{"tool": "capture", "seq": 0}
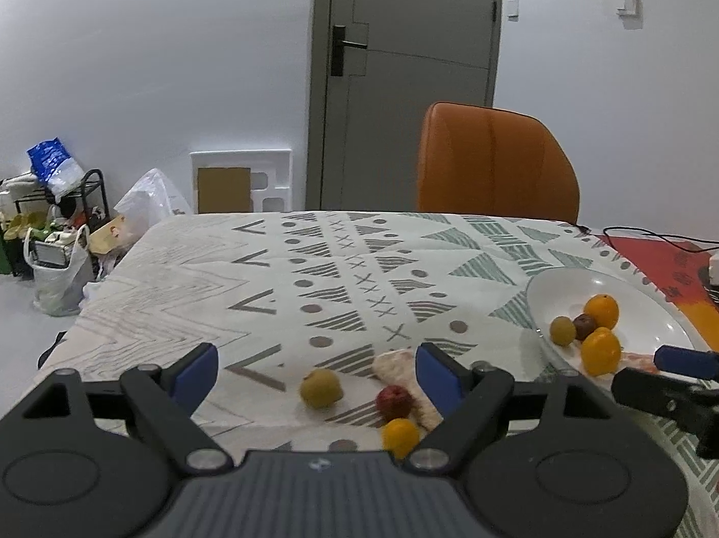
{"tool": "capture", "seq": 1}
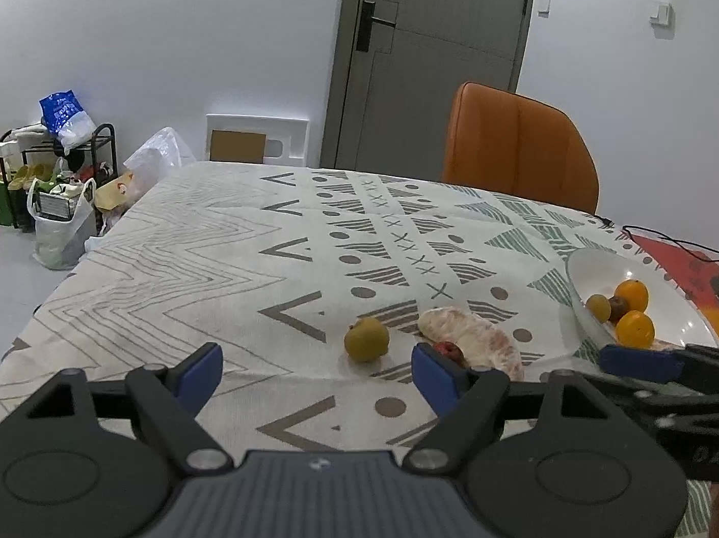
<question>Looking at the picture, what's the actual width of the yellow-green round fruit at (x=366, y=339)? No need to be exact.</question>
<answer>1 inch.</answer>
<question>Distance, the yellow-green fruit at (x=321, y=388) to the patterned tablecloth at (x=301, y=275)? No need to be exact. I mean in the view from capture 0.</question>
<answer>7 inches.</answer>
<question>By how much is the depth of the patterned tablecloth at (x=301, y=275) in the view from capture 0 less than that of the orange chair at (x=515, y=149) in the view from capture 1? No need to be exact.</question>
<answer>15 inches.</answer>
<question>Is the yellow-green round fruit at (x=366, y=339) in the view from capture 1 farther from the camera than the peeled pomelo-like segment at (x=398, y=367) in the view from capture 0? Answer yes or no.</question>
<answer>No.</answer>
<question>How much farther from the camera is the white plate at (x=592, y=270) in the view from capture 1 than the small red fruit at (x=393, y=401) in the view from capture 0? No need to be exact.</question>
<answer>3 inches.</answer>
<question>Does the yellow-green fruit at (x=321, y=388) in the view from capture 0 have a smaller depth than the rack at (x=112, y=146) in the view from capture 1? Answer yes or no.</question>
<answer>Yes.</answer>
